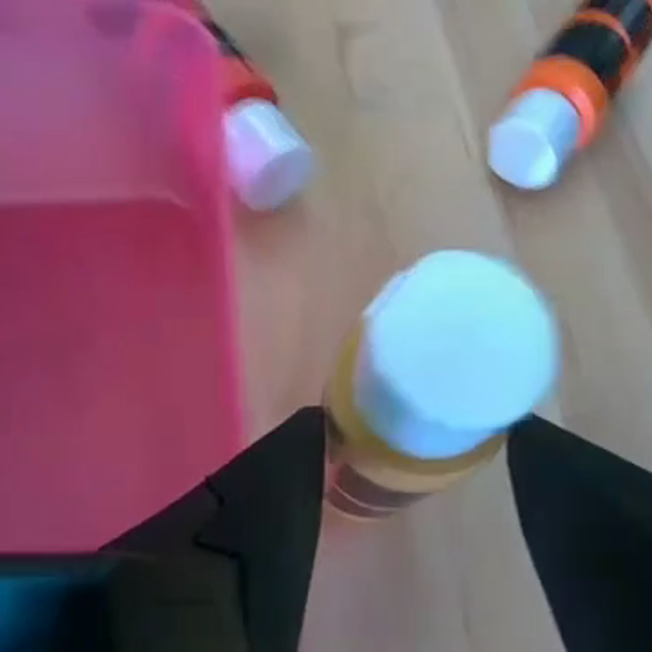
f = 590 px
(1) Is the pink tray at (9,406) neither right of the centre nor in the exact middle of the photo? Return JSON.
Solution: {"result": "yes"}
(2) Which direction of camera yaw, left or right, would take the pink tray at (9,406) farther from the middle of the image? Return JSON.
Solution: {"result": "right"}
